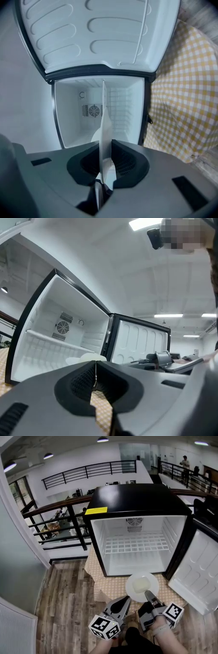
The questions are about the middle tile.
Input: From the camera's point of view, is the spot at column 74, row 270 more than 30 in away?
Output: Yes
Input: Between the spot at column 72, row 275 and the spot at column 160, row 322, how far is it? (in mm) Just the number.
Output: 5198
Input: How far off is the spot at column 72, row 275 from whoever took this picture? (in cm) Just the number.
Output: 111.5
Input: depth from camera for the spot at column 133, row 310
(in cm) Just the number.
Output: 418.7
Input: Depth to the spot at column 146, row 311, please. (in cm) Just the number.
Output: 403.0
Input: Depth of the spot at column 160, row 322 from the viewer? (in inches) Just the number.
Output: 173.5
